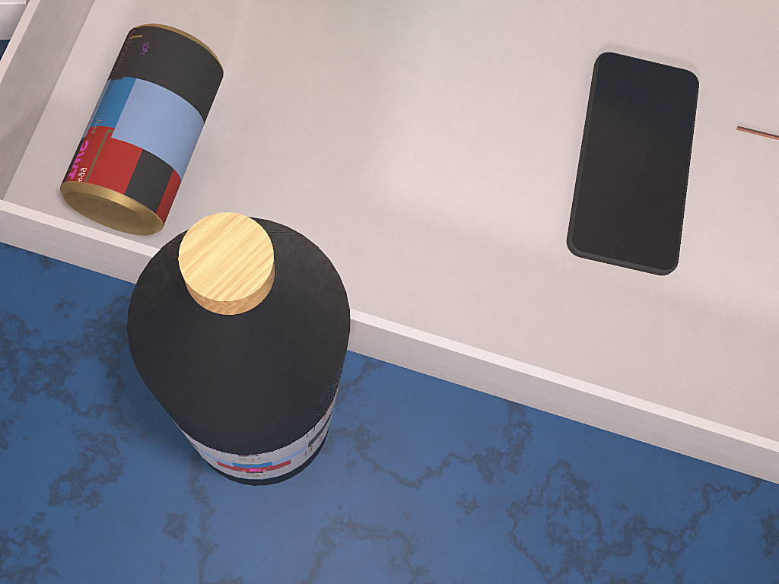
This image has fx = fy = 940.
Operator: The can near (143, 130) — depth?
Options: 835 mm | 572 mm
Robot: 572 mm
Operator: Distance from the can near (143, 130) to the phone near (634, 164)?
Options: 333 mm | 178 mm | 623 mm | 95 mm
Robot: 333 mm
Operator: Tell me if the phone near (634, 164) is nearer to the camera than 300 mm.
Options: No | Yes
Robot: No
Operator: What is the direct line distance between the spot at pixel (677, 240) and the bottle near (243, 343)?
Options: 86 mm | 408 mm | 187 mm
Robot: 408 mm
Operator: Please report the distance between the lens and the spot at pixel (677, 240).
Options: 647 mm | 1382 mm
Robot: 647 mm
